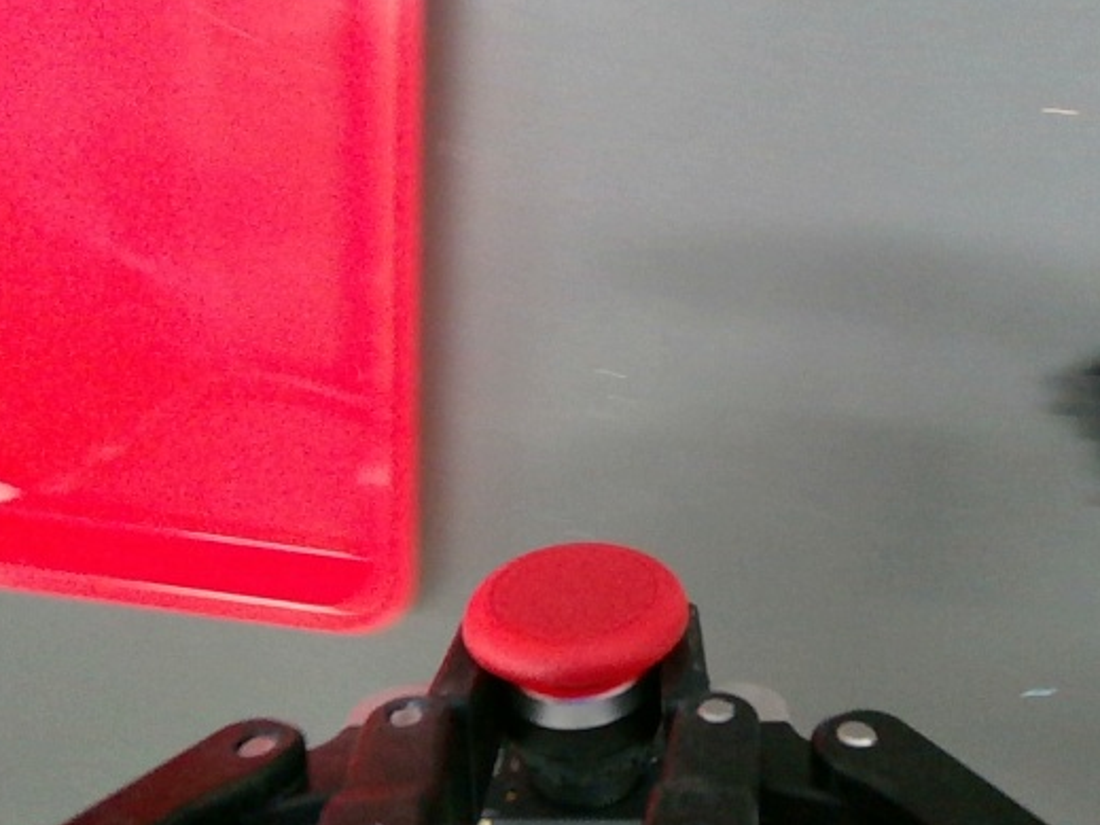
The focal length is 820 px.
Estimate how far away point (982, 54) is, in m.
0.309
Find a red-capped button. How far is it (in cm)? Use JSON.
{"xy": [577, 618], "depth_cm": 13.4}
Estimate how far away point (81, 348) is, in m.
0.374
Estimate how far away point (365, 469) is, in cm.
39.1
